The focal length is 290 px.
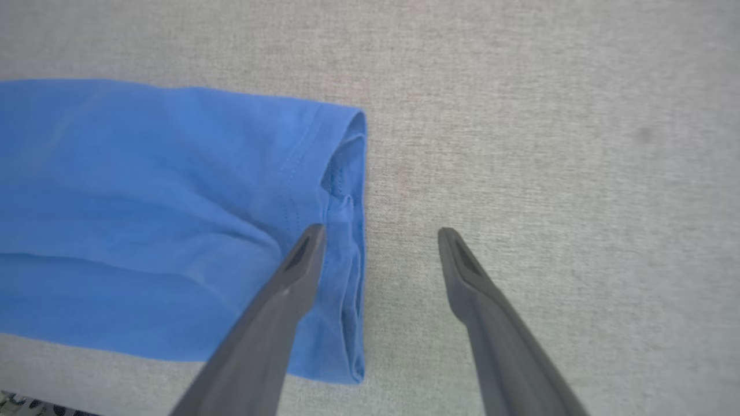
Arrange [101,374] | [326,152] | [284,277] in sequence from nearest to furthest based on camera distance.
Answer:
[284,277] → [326,152] → [101,374]

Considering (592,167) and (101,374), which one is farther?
(101,374)

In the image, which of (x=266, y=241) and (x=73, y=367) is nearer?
(x=266, y=241)

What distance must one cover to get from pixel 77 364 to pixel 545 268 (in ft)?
0.82

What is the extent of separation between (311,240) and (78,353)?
169mm

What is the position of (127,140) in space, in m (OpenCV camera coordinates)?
(-0.114, -0.031, 0.130)

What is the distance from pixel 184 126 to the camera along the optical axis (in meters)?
0.13

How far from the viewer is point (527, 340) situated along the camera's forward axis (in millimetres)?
62

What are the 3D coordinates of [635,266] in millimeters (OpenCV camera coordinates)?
(118, 27, 125)

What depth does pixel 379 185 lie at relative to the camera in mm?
133

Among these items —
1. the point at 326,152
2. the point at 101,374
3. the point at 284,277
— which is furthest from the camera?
the point at 101,374

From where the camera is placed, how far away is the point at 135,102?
131 mm

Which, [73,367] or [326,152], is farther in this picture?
[73,367]

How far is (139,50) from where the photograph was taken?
145 mm

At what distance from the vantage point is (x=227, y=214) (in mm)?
126

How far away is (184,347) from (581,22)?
0.24 meters

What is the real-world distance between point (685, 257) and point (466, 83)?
126mm

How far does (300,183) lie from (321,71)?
0.192ft

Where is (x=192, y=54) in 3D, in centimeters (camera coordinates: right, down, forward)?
(-9.1, -7.7, 14.2)

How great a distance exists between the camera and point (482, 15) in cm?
13.2

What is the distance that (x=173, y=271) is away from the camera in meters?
0.13

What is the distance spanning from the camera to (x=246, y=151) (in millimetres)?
125

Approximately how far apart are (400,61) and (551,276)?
0.393ft
